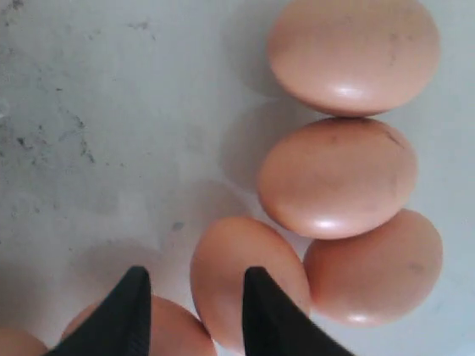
What is the depth gap between the gripper fingertips and the brown egg at x=353, y=57, along the approach direction only?
approx. 19 mm
Which way is the brown egg at x=353, y=57, left or right of the gripper jaws?
right
